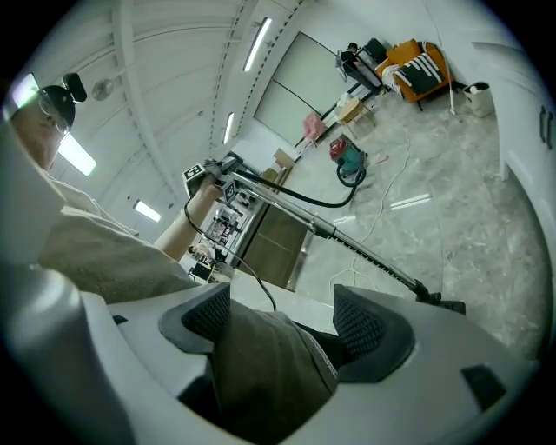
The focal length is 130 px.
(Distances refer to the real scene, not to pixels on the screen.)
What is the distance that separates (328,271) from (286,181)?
14.979ft

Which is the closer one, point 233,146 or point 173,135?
point 173,135

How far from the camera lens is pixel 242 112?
4.17 meters

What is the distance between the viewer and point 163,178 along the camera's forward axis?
2500 mm

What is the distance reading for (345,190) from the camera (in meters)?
1.54

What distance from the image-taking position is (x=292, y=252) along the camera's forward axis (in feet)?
4.64

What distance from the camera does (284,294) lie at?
1.46 meters

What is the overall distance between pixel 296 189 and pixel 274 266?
2.51 meters

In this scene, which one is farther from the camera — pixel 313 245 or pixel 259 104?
pixel 259 104

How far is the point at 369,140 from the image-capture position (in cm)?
157.8

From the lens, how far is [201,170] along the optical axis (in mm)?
334

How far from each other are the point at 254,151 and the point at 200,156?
10.614ft

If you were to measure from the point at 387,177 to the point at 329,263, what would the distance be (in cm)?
101.7

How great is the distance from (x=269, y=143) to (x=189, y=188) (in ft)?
20.23

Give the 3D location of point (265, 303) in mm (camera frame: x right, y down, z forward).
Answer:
(-188, 1142, 1677)

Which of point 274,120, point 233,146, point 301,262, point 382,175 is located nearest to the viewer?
point 382,175

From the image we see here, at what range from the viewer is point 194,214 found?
0.32 meters

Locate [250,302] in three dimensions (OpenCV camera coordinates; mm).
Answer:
(-491, 1386, 2069)

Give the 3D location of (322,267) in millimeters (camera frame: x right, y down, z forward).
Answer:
(428, 435, 1212)

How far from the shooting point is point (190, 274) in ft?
12.42

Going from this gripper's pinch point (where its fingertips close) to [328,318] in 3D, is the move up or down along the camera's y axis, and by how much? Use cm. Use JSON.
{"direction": "down", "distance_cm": 67.4}

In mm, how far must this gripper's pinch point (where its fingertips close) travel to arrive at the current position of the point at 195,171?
388

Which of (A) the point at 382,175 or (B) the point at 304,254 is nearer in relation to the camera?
(A) the point at 382,175

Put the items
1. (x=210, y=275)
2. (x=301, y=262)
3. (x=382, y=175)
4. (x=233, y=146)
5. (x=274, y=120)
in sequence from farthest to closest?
(x=233, y=146)
(x=274, y=120)
(x=210, y=275)
(x=301, y=262)
(x=382, y=175)

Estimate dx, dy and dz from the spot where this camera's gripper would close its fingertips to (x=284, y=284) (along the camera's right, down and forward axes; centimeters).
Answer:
(6.6, 59.1, 118.5)

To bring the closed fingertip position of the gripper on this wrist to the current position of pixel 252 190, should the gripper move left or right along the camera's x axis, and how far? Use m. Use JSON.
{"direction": "left", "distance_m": 0.073}

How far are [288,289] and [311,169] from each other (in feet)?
9.72
